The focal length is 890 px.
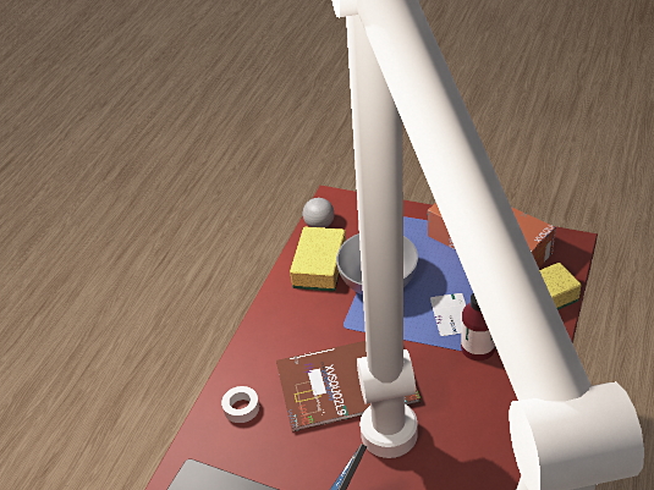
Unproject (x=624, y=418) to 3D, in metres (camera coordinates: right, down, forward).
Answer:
(0.183, 0.107, 0.540)

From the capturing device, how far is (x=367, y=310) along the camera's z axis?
105.0 cm

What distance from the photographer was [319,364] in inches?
53.68

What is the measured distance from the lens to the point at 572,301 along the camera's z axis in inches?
55.92

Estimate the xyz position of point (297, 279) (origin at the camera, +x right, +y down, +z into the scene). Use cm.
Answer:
(-4.9, 5.7, 148.5)

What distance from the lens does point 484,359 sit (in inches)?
53.31

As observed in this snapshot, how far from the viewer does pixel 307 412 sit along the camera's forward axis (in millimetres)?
1299

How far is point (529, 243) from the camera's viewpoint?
1.444 m

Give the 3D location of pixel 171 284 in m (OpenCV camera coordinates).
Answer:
(-0.484, 0.123, 2.802)

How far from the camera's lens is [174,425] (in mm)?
2401

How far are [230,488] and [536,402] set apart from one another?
2.454 ft

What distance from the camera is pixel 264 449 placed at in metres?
1.272

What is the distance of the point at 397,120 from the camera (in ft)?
2.724
